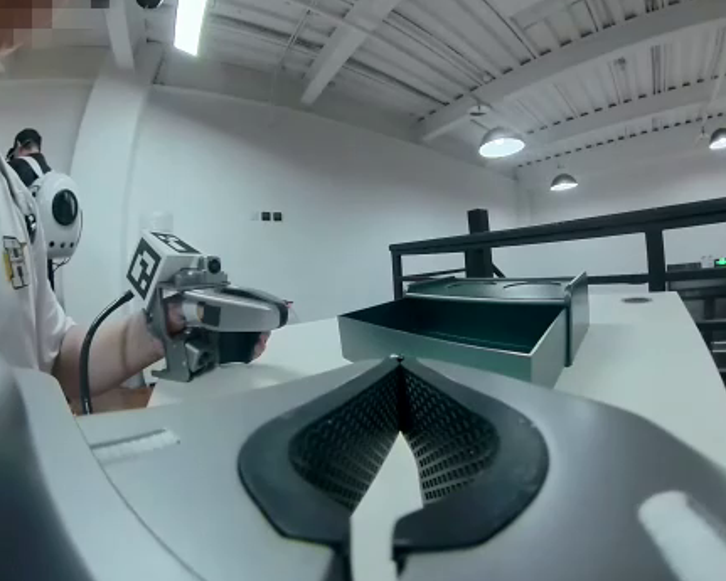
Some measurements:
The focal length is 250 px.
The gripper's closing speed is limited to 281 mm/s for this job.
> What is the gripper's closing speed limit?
281 mm/s
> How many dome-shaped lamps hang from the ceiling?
Three
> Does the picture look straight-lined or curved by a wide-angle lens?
Curved by a wide-angle lens
> Depth-wise, the point at 336,302 or the box near 465,325: which comes first? Format: JSON
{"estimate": "box near 465,325"}
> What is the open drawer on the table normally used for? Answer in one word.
Storage
> how far away is the point at 265,34 from the camera in this shot
(in feet) Format: JSON
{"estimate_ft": 5.2}
